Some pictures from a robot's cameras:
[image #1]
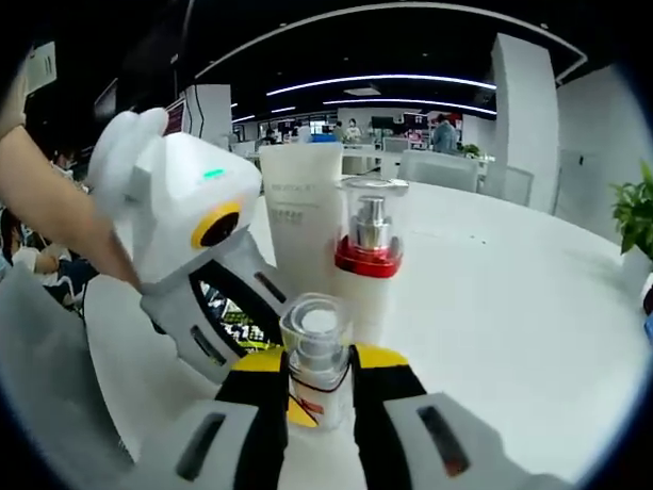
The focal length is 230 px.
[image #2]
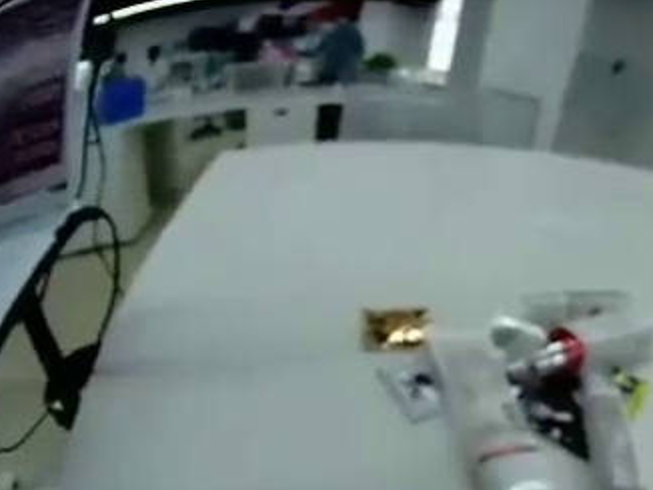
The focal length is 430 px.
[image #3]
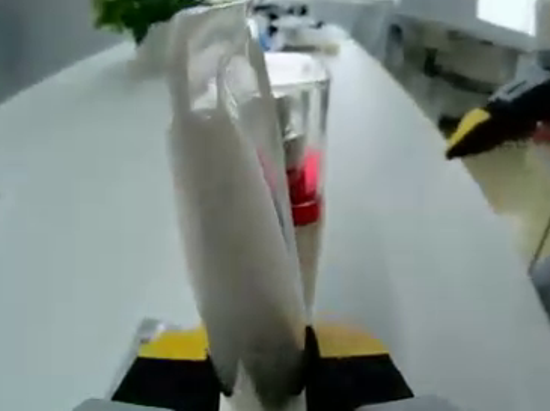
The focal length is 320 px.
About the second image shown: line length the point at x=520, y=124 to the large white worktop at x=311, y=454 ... 197.6 centimetres
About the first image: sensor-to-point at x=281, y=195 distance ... 13.9 centimetres
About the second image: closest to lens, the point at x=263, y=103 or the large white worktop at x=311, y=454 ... The large white worktop at x=311, y=454
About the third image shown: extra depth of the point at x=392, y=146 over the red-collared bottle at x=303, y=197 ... 28.6 centimetres
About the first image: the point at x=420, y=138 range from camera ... 403.7 centimetres
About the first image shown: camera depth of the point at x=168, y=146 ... 7.1 centimetres
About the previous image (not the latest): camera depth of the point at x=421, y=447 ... 25.4 centimetres
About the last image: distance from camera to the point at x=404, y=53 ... 181.7 centimetres
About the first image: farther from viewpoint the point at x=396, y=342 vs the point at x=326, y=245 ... The point at x=396, y=342
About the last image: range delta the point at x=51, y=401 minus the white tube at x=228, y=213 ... 8.0 centimetres
